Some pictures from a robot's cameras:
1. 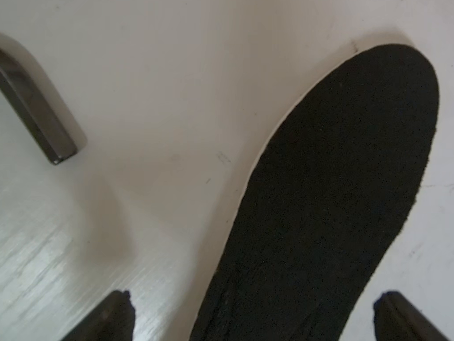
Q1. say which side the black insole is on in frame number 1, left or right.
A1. Right.

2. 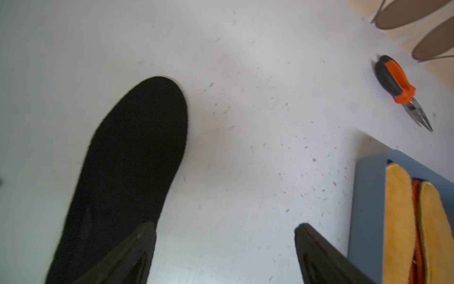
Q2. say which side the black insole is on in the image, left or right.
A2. Left.

